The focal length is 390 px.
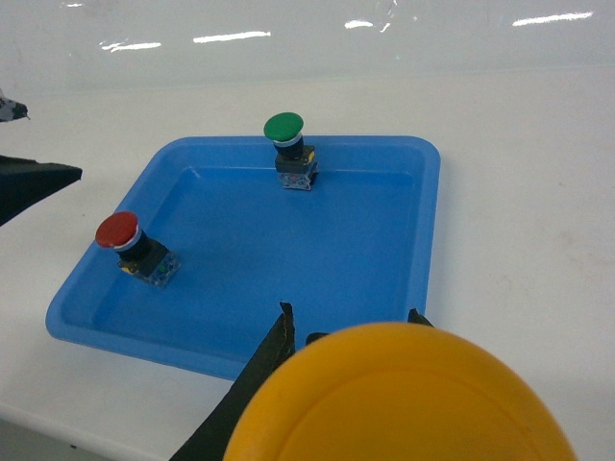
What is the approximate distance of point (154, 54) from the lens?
626mm

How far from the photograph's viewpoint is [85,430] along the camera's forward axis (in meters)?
0.302

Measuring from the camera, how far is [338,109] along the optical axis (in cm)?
49.1

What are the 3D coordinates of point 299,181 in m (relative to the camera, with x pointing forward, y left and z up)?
(0.394, 0.015, 0.060)

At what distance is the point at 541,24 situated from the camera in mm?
449

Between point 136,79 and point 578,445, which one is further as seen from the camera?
point 136,79

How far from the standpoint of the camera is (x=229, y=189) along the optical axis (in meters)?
0.434

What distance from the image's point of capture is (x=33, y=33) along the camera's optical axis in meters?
0.676

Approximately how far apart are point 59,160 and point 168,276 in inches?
13.50

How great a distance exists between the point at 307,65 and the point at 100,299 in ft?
1.358

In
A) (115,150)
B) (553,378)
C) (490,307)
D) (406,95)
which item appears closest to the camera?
(553,378)

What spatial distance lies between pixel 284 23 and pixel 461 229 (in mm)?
394

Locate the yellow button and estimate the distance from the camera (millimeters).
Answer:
(403,403), 61 millimeters

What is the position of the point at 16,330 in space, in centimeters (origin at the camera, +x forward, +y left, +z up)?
(38.1, 29.6, -9.1)

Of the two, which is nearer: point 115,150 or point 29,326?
point 29,326

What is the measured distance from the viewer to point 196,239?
1.304 feet

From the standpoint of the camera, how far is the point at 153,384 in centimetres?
31.3

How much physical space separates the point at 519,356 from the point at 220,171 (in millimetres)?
357
